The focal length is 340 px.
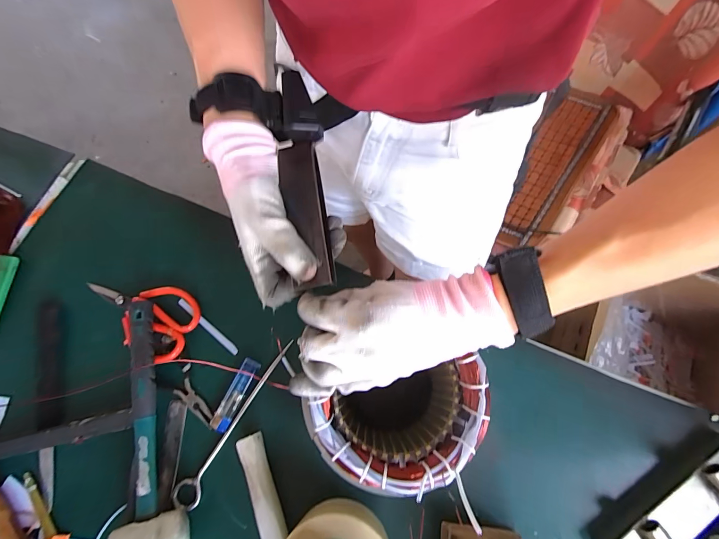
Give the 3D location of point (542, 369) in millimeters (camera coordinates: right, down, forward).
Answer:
(230, 125, 429)

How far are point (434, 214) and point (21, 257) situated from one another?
22.87 inches

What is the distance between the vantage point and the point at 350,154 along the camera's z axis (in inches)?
16.23

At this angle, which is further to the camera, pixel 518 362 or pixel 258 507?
pixel 518 362

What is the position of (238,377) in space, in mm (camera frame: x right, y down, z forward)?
(-151, 134, 427)

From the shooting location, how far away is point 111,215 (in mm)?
499

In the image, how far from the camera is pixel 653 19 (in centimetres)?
61.8

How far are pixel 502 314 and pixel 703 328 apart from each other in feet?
3.43

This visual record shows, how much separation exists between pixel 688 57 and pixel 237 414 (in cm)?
92.1

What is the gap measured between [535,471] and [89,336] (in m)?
0.59

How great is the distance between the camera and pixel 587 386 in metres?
0.41

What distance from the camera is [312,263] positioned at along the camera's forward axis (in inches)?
10.26

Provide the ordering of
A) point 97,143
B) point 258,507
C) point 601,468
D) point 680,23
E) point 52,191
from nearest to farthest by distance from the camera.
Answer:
point 258,507 < point 601,468 < point 52,191 < point 680,23 < point 97,143

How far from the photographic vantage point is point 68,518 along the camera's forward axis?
39.1cm

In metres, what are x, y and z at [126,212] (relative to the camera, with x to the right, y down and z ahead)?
(-0.343, -0.084, 0.503)

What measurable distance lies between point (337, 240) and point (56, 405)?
0.42 m

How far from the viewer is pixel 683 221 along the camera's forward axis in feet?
0.60

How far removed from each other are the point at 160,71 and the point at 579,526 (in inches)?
83.97

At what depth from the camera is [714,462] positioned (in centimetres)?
36.2

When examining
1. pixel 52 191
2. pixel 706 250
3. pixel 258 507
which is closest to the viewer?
pixel 706 250

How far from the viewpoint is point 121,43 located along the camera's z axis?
166.5cm

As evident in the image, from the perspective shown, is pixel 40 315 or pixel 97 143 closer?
pixel 40 315

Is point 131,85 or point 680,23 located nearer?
point 680,23
